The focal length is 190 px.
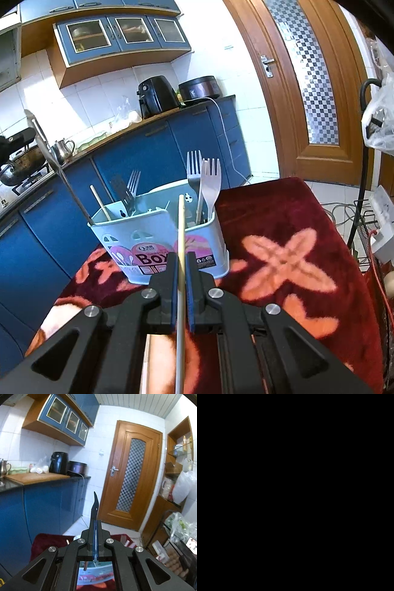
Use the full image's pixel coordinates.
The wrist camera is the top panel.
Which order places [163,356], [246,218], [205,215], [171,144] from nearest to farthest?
1. [163,356]
2. [205,215]
3. [246,218]
4. [171,144]

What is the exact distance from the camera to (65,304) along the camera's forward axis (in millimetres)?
264

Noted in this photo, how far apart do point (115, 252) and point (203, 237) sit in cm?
14.6

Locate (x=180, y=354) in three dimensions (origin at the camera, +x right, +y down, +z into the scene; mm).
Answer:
(-7, 95, 83)

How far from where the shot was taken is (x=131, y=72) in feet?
4.029

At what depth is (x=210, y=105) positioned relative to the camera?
1.199m

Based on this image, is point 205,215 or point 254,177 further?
point 254,177

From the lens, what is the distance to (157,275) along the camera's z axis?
89mm

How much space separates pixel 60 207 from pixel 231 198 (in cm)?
64.1

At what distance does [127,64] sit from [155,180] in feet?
3.358

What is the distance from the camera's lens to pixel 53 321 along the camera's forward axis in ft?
0.739

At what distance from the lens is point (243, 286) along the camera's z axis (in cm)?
24.0

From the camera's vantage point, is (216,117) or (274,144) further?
(274,144)

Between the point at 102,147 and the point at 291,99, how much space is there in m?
1.281

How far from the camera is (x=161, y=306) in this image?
0.070 m

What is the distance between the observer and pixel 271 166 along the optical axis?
157.1cm

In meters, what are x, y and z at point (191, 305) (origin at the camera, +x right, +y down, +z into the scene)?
(-0.002, 0.047, 0.071)
